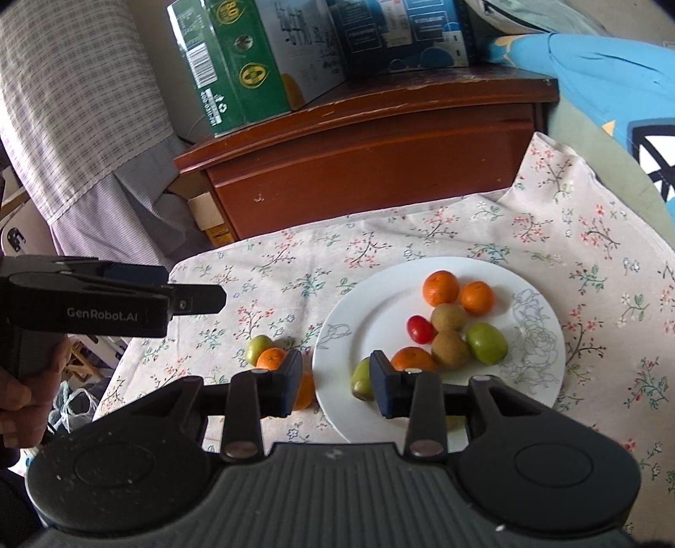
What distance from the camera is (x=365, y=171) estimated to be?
36.3 centimetres

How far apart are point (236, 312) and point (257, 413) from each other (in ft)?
0.976

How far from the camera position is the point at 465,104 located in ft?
0.904

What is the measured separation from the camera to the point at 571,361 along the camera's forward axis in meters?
0.188

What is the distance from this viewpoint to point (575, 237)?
0.256 metres

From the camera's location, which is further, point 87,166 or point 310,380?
point 87,166

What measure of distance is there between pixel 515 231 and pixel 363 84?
28.4 cm

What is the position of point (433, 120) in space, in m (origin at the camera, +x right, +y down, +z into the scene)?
(0.113, -0.182, 0.306)

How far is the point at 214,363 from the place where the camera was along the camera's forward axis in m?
0.302

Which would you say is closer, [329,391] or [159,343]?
[329,391]

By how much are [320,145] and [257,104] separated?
8.9 centimetres

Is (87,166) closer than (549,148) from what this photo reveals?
No

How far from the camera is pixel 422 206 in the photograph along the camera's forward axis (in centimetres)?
38.1

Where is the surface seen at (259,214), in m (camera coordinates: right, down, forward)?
(-0.101, -0.095, 0.420)

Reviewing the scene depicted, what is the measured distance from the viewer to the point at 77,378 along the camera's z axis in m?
0.755

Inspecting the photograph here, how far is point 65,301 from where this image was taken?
9.9 cm

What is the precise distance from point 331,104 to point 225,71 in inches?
5.09

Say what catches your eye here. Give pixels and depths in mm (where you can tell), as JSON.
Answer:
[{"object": "cherry tomato", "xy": [420, 329], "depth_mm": 240}, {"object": "mandarin", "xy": [414, 359], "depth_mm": 210}, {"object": "green fruit", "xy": [362, 377]}, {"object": "white plate", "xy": [338, 371], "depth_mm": 242}]
